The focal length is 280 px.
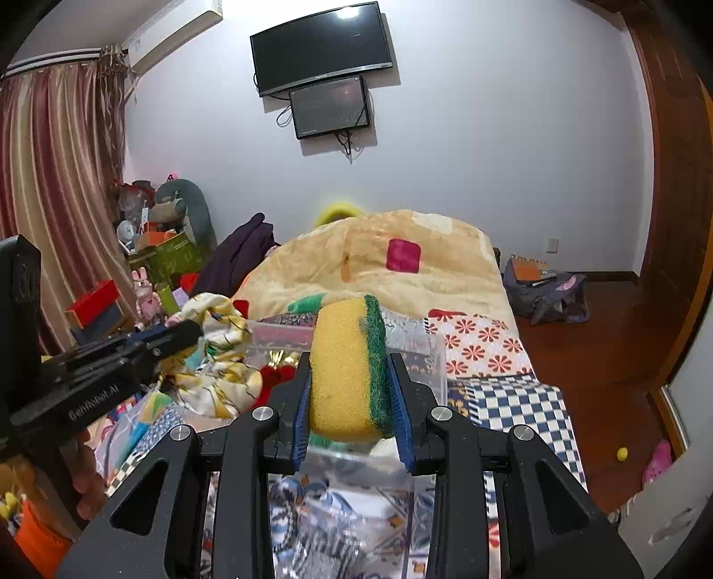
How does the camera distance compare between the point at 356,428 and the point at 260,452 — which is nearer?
the point at 260,452

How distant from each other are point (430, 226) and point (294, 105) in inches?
41.04

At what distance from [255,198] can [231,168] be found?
259mm

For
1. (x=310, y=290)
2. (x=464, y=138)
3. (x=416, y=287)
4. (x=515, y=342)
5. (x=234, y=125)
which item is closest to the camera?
(x=515, y=342)

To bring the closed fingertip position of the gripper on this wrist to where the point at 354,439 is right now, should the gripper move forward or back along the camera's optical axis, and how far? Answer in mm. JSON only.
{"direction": "back", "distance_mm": 38}

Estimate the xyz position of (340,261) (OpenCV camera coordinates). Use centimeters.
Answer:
(-2.0, -8.7, 71.3)

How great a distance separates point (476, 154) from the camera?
1187mm

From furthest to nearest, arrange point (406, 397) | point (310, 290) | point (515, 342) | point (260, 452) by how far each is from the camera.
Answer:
point (310, 290)
point (515, 342)
point (406, 397)
point (260, 452)

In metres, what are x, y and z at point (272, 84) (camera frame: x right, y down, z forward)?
(-0.406, -1.120, 1.108)

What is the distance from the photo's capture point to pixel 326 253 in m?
0.735

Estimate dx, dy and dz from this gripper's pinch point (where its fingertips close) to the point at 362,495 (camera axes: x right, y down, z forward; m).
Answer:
(0.012, 0.151, 0.078)

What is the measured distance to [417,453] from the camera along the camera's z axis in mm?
63

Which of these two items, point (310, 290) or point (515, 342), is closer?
point (515, 342)

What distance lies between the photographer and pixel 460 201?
1340 millimetres

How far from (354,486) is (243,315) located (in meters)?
0.553

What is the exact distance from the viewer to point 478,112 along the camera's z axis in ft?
3.483

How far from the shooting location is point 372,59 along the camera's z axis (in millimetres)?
967

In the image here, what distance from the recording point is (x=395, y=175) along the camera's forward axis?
134.9 cm

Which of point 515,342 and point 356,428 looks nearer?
point 356,428

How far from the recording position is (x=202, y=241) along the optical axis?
5.333 feet

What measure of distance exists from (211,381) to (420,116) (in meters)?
1.456

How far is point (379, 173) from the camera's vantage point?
136.1 cm

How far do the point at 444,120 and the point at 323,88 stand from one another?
2.067 ft

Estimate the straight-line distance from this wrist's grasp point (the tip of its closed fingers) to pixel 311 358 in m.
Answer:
0.026

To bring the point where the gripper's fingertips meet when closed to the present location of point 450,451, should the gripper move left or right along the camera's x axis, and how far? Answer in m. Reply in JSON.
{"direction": "right", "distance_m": 0.025}

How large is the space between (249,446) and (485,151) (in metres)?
1.546

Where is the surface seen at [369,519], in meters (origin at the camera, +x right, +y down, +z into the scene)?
(0.019, 0.200, 0.184)
